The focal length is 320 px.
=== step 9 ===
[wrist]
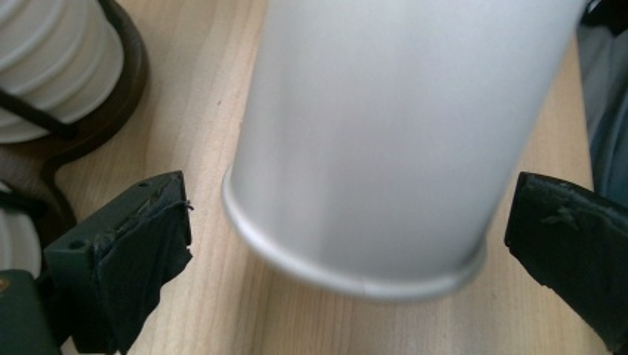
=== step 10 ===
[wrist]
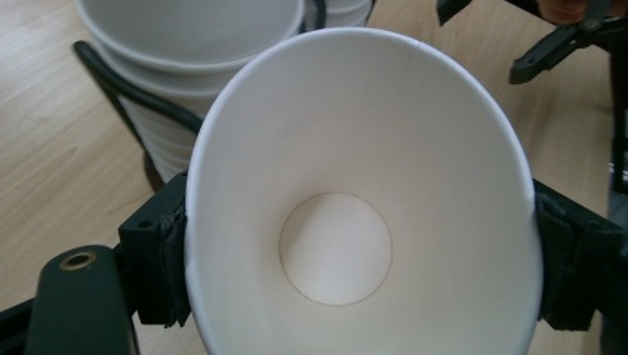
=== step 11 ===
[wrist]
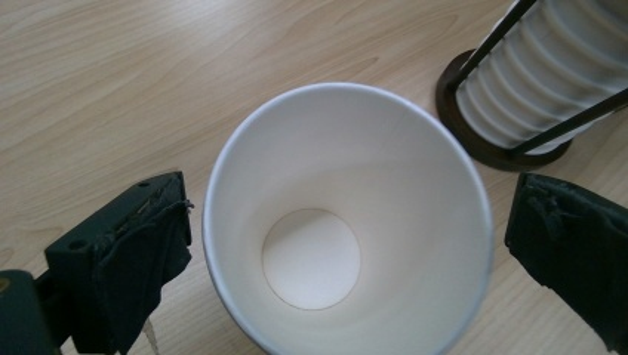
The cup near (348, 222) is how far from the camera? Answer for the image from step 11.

around 191mm

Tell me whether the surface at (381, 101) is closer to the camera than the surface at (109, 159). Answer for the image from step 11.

yes

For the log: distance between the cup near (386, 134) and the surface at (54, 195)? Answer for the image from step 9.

around 162mm

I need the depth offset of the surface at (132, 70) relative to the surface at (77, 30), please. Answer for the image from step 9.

around 35mm

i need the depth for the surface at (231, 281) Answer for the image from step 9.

around 153mm

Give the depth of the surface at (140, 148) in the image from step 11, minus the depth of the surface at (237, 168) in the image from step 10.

118mm

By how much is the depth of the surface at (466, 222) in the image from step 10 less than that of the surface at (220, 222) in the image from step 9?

67mm

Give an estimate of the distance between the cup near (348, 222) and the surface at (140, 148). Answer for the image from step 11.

around 143mm

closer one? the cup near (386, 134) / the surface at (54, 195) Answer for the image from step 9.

the cup near (386, 134)

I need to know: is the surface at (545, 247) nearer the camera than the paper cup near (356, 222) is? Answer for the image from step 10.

yes

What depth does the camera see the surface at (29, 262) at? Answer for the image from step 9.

around 128mm

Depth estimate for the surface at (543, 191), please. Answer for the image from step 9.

around 71mm

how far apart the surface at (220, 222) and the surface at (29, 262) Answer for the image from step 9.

around 76mm

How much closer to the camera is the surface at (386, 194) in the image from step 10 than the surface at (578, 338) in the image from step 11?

50mm

